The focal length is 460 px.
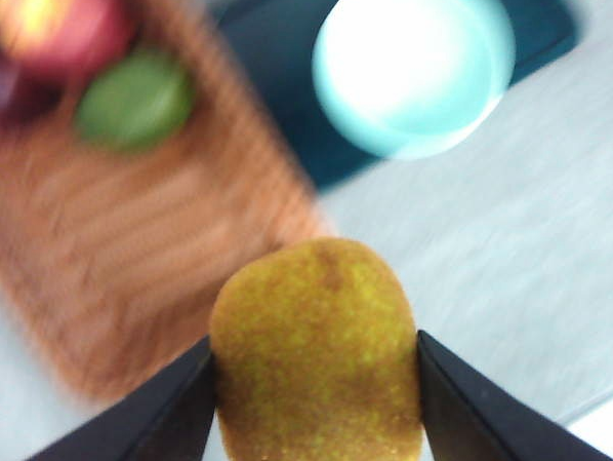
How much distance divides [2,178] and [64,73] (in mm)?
83

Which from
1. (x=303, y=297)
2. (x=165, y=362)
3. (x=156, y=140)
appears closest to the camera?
(x=303, y=297)

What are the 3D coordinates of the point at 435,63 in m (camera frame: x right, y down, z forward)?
(0.095, -0.123, 0.342)

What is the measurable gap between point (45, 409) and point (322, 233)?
0.252 m

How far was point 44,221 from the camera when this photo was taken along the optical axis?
1.092 feet

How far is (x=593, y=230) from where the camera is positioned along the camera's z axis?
0.364 metres

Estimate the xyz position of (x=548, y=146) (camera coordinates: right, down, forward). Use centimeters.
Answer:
(19.1, -6.6, 36.4)

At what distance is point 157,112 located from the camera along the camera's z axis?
0.301m

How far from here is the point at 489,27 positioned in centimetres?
31.3

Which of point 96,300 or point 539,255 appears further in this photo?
point 539,255

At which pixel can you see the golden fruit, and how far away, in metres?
(320, 361), 0.106 metres

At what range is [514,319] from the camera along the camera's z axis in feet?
1.191

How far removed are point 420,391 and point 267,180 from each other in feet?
0.727

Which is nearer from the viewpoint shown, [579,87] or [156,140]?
[156,140]

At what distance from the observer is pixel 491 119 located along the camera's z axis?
14.34 inches

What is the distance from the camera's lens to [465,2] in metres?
0.318

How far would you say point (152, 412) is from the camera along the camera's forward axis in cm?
8.6

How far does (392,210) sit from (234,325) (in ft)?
0.870
